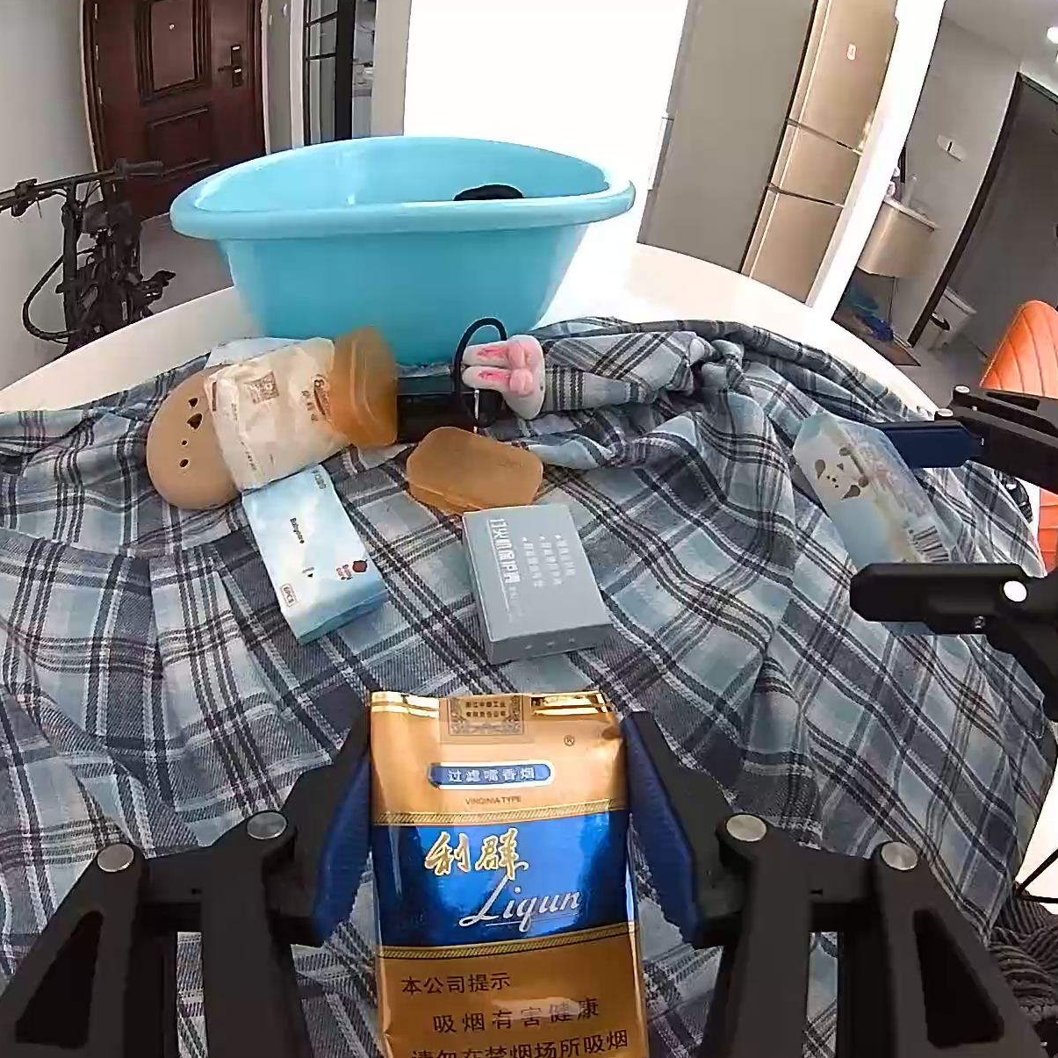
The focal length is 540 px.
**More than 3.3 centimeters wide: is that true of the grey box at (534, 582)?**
yes

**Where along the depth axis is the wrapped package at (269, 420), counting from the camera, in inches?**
approx. 8.3 inches

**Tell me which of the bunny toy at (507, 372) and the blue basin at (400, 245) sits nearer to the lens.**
the blue basin

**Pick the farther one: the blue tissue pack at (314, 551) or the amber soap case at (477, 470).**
the amber soap case

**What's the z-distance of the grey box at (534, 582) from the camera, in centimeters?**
approx. 20.9 centimeters

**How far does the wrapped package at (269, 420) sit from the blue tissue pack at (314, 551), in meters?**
approx. 0.064 meters

